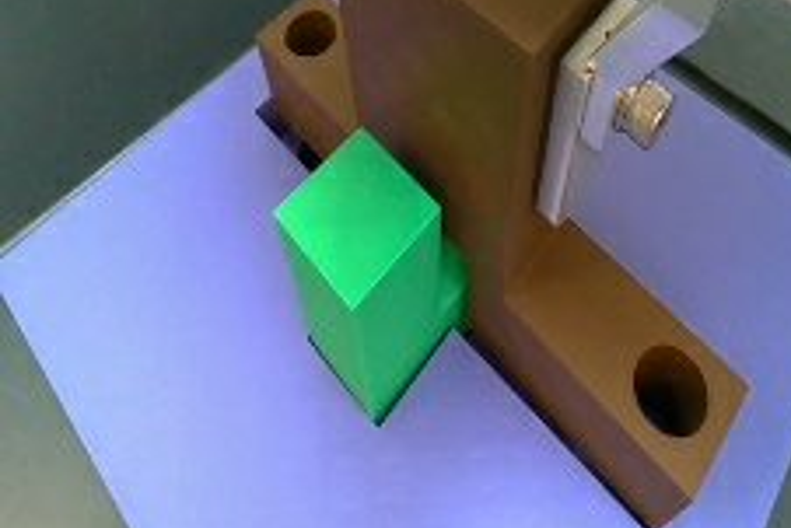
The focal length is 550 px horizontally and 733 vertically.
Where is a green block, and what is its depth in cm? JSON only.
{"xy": [365, 267], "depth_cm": 12.9}
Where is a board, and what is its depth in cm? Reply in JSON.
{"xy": [211, 445], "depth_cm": 16.2}
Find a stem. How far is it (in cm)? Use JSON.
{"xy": [456, 75], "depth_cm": 12.0}
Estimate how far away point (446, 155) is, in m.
0.142
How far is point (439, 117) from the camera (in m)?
0.134
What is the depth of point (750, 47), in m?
0.290
